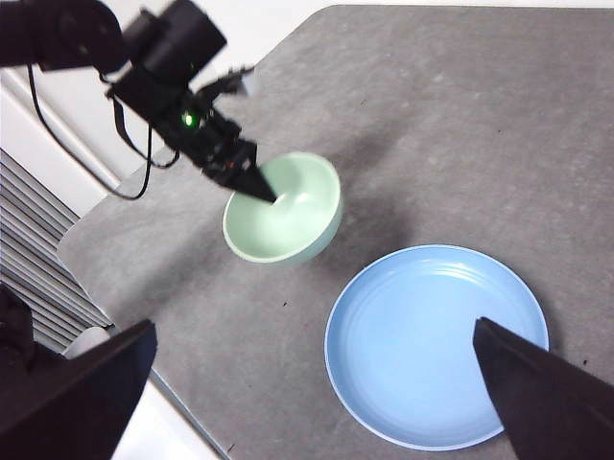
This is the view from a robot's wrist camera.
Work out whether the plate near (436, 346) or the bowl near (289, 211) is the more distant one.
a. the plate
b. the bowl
b
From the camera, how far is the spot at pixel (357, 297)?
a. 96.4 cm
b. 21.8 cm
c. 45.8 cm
c
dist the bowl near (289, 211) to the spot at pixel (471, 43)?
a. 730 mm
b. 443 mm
b
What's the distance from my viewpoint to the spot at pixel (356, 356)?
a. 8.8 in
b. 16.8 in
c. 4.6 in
b
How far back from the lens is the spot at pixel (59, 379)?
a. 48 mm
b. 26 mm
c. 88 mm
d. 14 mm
c
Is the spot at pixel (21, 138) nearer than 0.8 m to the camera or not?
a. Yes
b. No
b
